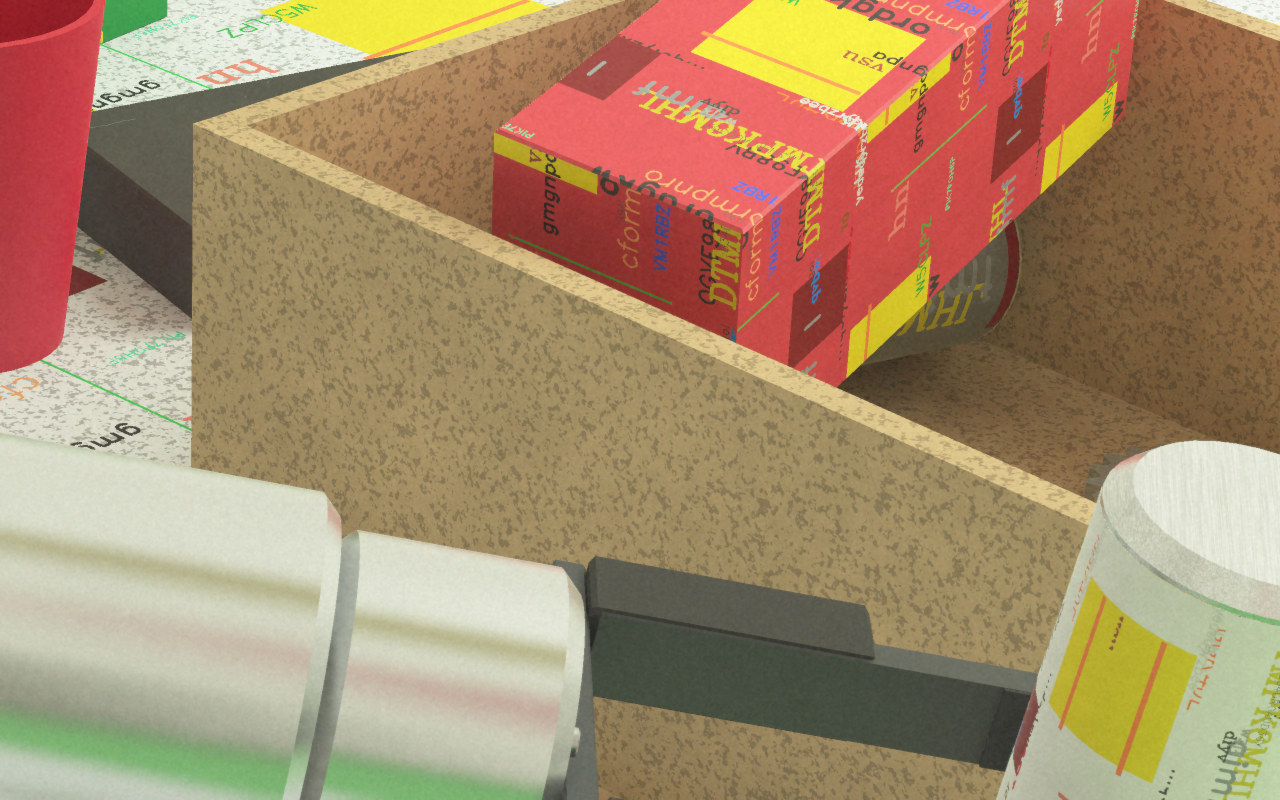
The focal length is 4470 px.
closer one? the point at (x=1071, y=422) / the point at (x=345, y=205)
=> the point at (x=345, y=205)
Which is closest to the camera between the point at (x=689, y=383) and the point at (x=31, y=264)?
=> the point at (x=689, y=383)
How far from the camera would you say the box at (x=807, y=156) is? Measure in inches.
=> approximately 40.1 inches
